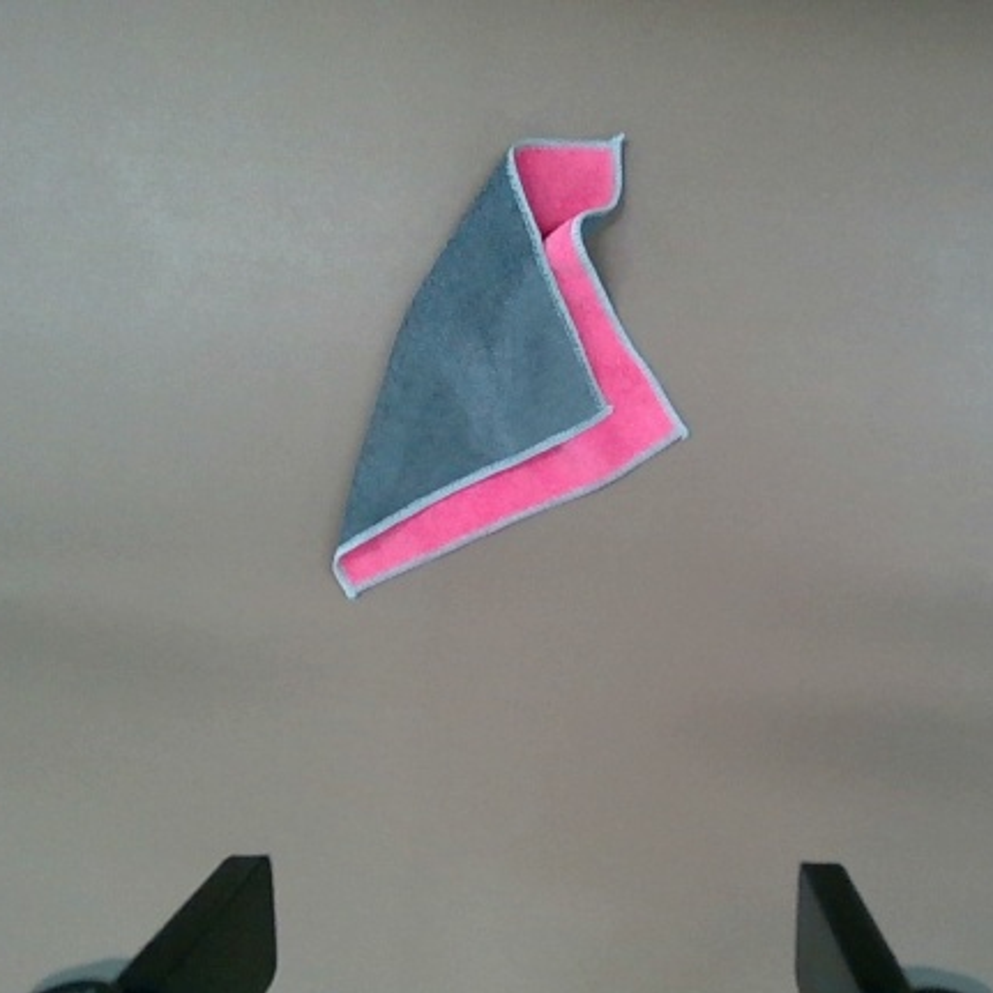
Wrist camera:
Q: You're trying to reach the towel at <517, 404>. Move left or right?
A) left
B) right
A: A
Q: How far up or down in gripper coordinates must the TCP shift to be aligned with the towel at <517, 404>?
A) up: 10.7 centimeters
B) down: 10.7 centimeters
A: A
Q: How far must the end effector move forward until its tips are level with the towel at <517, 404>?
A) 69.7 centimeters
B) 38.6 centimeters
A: B
